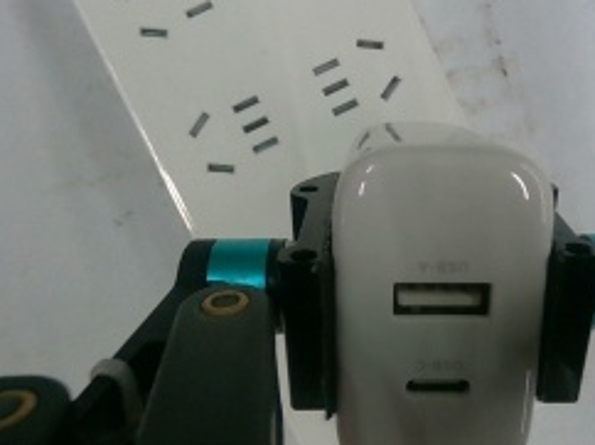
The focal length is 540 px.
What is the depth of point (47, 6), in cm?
17.1
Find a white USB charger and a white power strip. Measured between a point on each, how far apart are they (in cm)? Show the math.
White USB charger: at (441, 308), depth ≈ 8.9 cm
White power strip: at (261, 87), depth ≈ 15.0 cm
Offset across the image ≈ 7.0 cm
Depth offset = 15.0 − 8.9 = 6.1 cm
Straight-line distance = √(offset across the image² + depth offset²) = √(7.0² + 6.1²) = 9.3 cm
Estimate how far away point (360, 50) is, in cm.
15.1
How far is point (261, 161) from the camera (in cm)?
15.1
